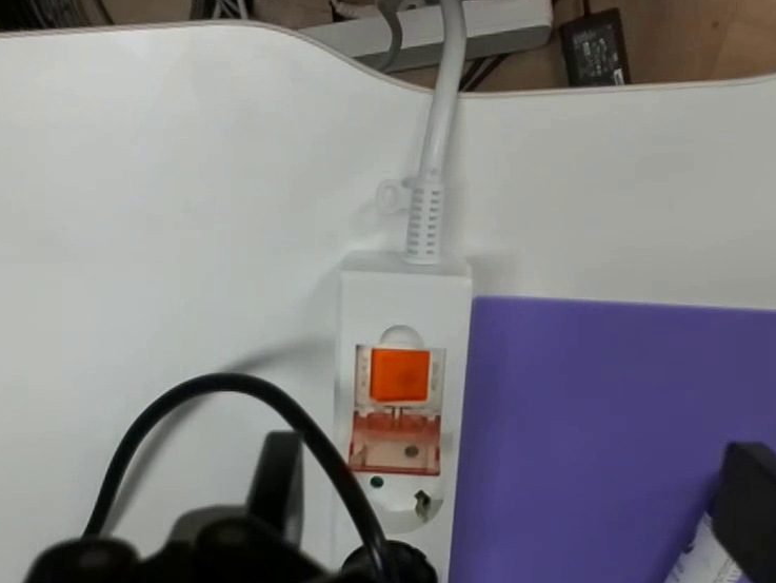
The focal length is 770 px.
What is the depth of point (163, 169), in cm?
30.6
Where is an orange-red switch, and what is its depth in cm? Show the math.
Location: (400, 366)
Edges: (370, 375), (429, 375)
Size in the image = 429 - 370 = 59 px
Actual size: about 2.2 cm
Distance = focal length * actual size / size in the image = 770 * 2.2 / 59 = 28.7 cm
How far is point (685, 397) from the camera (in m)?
0.324
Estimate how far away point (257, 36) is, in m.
0.288
